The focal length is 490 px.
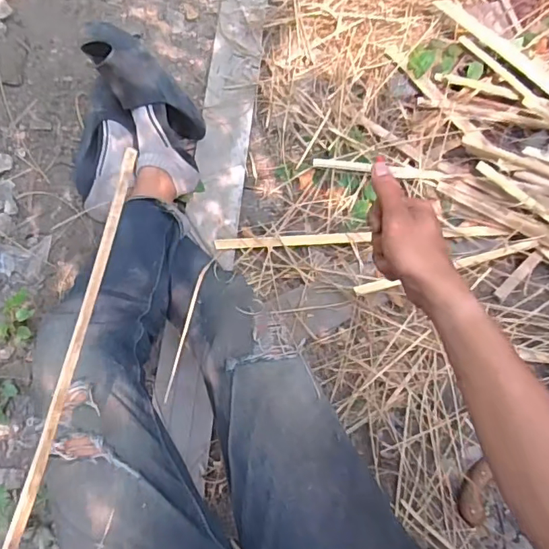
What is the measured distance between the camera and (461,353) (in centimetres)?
43.9

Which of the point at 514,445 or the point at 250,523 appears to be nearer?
the point at 514,445

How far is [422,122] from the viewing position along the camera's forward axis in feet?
3.54

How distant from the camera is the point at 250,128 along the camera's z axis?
1078 millimetres

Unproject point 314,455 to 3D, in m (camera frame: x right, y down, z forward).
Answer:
(0.041, 0.198, 0.528)

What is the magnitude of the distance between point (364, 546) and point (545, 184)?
0.77 metres

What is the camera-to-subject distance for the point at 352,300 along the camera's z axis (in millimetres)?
903

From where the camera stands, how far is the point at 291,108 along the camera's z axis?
1.07 meters

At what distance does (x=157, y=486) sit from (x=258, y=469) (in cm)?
11.2

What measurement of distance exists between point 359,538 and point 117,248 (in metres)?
0.47

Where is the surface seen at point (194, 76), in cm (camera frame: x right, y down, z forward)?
(-18.3, -43.1, 111.6)

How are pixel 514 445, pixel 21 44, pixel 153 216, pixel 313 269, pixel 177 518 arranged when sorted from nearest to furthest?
pixel 514 445 → pixel 177 518 → pixel 153 216 → pixel 313 269 → pixel 21 44

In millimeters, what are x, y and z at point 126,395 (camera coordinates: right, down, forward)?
(-168, 137, 535)

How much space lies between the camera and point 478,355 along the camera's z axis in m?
0.43

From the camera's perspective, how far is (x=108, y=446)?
490 mm

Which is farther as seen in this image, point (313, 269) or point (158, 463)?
point (313, 269)

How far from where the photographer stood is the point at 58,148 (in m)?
1.02

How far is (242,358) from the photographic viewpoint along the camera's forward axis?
1.955 ft

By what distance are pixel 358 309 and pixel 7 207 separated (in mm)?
707

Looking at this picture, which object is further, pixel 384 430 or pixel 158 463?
pixel 384 430

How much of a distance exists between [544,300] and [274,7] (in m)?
0.84

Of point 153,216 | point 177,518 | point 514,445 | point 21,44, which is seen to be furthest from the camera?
point 21,44

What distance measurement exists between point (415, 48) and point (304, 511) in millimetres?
994
